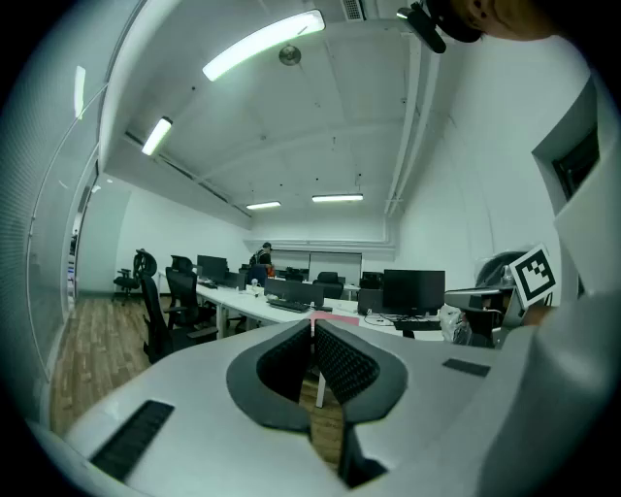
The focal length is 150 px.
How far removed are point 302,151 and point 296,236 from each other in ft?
9.353

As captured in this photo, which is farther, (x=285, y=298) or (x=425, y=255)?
(x=425, y=255)

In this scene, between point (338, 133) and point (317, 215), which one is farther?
point (317, 215)

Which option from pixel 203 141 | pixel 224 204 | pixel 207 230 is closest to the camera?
pixel 203 141

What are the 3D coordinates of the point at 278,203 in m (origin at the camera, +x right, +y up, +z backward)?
(-0.870, 1.163, -3.745)

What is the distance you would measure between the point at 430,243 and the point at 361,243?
2.141 m

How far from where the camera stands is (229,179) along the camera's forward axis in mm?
3601

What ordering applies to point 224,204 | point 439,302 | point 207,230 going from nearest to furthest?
point 439,302
point 207,230
point 224,204

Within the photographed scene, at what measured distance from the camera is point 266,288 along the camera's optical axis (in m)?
1.798

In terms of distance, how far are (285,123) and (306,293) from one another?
8.926 ft

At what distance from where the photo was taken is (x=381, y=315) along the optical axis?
1282mm

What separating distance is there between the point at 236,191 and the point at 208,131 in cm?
229.6

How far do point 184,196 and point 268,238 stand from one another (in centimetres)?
285.8

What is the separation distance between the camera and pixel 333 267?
473.7cm

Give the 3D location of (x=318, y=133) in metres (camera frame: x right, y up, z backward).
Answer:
(0.115, 1.908, -2.098)

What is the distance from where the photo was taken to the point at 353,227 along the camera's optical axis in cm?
443.9

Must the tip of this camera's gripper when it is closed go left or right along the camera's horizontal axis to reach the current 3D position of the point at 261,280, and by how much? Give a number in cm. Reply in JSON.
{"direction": "left", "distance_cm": 96.9}

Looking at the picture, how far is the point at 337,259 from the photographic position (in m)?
4.735

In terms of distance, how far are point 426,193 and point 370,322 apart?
224.7 cm

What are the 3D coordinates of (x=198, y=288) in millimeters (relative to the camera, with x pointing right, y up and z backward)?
(-1503, -552, -1627)

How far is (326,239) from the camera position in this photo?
423.0cm

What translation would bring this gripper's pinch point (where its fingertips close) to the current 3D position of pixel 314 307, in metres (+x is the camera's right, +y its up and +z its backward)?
(0.024, -0.582, -1.376)

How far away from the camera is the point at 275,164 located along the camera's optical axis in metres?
3.075

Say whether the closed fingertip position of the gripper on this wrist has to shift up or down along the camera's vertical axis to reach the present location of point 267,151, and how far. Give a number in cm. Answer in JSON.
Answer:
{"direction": "up", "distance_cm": 191.8}

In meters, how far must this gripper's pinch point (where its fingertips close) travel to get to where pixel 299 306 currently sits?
1.395

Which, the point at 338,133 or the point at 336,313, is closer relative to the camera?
the point at 336,313

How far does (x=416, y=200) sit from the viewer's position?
8.003 feet
